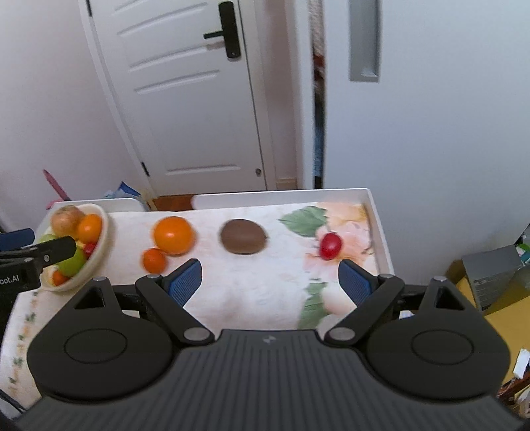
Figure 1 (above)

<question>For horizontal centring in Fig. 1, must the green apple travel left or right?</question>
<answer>Right.</answer>
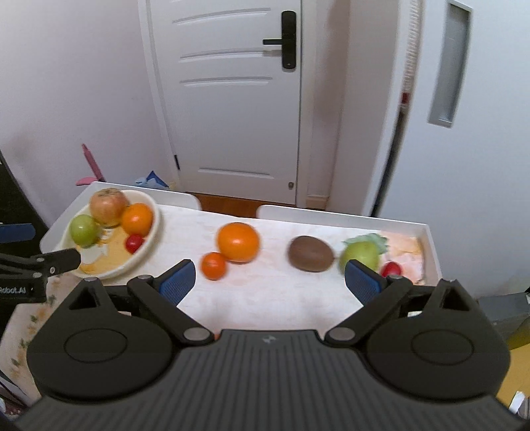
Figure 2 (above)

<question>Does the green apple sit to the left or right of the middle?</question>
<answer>Left.</answer>
